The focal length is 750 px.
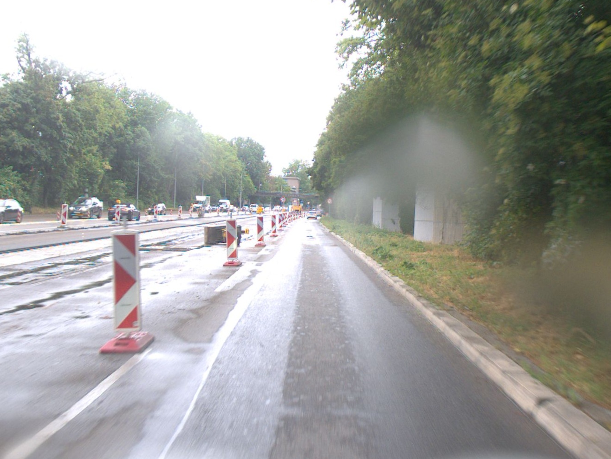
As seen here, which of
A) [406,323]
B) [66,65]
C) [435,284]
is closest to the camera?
[406,323]

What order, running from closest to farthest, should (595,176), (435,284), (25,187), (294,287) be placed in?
(595,176), (435,284), (294,287), (25,187)

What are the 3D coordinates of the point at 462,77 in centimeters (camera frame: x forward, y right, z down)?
(932, 198, -181)

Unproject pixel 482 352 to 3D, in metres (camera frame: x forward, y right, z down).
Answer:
(7.74, 1.84, 1.22)

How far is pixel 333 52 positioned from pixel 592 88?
28765 millimetres

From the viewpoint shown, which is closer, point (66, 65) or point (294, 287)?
point (294, 287)

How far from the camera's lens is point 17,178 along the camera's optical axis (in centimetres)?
5960

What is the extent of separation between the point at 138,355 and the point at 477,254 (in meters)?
17.1

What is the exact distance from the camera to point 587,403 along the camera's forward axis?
5.49 m

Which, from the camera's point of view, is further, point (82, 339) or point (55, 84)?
point (55, 84)

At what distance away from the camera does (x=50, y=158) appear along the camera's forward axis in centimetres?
6391

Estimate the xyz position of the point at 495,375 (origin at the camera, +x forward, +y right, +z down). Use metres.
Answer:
(7.09, 1.81, 1.32)

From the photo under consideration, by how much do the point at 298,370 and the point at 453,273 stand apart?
33.6 ft

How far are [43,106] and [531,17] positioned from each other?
59915 mm

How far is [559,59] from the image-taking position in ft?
25.1

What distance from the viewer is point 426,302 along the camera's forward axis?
38.3 ft

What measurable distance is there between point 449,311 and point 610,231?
9.69 ft

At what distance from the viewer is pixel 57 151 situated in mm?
64773

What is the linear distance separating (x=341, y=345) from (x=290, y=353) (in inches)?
32.0

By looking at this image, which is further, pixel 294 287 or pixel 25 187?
pixel 25 187

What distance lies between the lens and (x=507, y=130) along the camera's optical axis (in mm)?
8294

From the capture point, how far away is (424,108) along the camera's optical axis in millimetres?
12469

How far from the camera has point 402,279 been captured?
15.6 meters
